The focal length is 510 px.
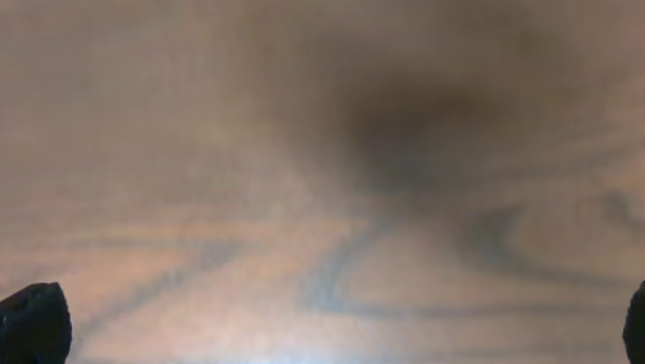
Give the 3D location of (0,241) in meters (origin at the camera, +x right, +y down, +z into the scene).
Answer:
(-0.188, 0.034, 0.310)

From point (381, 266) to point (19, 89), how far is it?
0.254 meters

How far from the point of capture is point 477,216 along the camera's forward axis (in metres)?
0.283

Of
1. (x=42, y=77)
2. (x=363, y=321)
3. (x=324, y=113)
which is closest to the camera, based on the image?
(x=363, y=321)

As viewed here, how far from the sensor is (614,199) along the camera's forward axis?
27.6 cm

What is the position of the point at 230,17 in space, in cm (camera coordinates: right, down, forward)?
(-5.9, -10.6, 32.5)

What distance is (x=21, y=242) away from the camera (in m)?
0.308

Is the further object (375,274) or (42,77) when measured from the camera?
(42,77)

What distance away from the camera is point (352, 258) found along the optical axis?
0.286 m

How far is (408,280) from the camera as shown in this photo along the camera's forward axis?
0.280m

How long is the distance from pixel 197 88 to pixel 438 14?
0.158m

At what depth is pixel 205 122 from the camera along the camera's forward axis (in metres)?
0.312

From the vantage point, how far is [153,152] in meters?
0.311

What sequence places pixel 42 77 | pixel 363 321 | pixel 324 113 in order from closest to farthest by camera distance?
pixel 363 321
pixel 324 113
pixel 42 77

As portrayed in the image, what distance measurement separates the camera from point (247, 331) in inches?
11.20

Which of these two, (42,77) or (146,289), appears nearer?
(146,289)

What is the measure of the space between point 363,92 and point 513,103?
9.0 cm

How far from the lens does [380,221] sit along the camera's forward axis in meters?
0.288

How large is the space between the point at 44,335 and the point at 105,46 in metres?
0.278

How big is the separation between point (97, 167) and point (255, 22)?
13.1 centimetres

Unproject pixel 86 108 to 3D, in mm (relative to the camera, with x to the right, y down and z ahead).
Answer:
(-147, -46, 322)

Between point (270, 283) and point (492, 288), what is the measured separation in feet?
0.398
